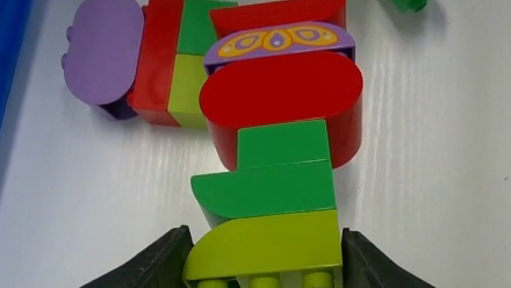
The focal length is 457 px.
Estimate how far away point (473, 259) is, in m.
0.247
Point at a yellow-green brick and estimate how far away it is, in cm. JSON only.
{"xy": [259, 257], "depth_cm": 13.1}
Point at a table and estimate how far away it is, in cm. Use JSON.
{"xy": [468, 198], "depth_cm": 25.2}
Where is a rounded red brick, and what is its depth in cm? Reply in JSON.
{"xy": [282, 114], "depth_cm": 16.4}
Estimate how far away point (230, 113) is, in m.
0.169
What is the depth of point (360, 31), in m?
0.268
